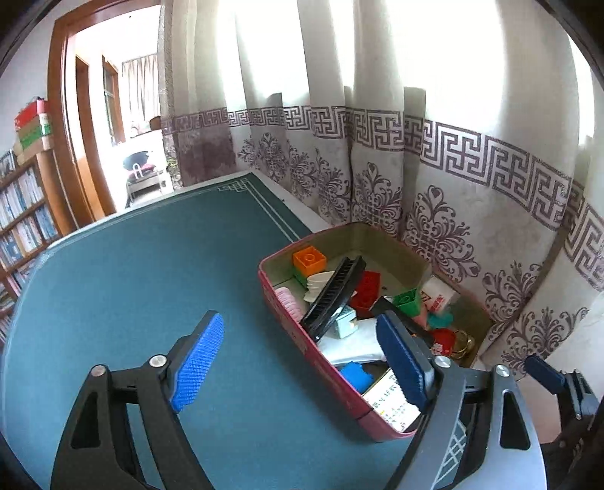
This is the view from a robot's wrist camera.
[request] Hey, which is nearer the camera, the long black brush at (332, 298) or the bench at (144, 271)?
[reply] long black brush
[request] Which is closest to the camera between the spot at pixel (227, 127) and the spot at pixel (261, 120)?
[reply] spot at pixel (261, 120)
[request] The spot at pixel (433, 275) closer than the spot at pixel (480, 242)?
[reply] no
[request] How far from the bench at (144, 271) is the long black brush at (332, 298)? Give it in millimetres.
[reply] 326
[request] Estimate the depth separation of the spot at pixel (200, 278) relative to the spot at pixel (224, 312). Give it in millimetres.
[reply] 47
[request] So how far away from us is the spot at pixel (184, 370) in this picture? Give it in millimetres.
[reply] 67
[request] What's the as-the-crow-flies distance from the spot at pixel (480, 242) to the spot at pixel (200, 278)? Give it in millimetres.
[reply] 374
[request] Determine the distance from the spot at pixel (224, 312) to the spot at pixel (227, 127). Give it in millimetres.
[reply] 556
